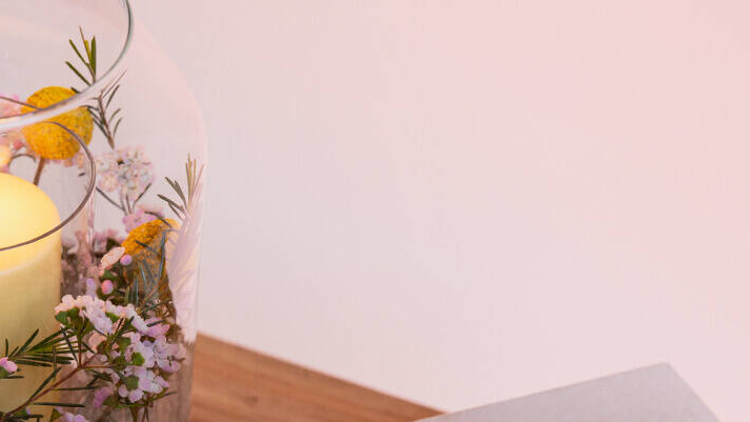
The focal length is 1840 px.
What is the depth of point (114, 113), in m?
0.707
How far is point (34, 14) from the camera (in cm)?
71.0
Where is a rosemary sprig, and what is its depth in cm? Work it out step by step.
Position in the image: (104, 95)
Edges: (78, 28), (117, 145)
Size in the image = sqrt((117 - 78)^2 + (145 - 28)^2) = 123 px
Physical size ≈ 4.7 cm
Depth = focal length * physical size / size in the image = 1840 * 4.7 / 123 = 70.3 cm
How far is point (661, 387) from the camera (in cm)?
75.5
